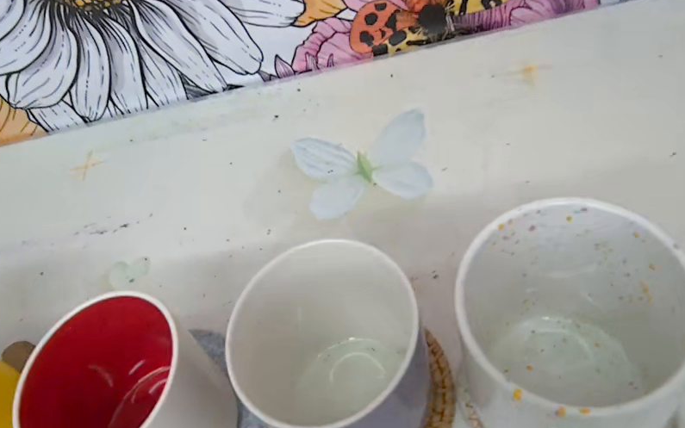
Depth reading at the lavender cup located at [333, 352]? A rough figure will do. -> Estimated at 13 in.
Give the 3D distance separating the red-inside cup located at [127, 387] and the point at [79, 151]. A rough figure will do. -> Looks like 10 in.
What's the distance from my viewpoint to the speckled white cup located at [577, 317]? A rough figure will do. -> That's 12 in.
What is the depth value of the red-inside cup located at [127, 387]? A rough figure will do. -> Somewhere near 14 in.
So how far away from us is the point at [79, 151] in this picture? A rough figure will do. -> Looks like 20 in.
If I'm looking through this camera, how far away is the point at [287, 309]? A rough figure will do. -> 12 in or so.
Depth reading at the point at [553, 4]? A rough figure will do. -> Its depth is about 20 in.
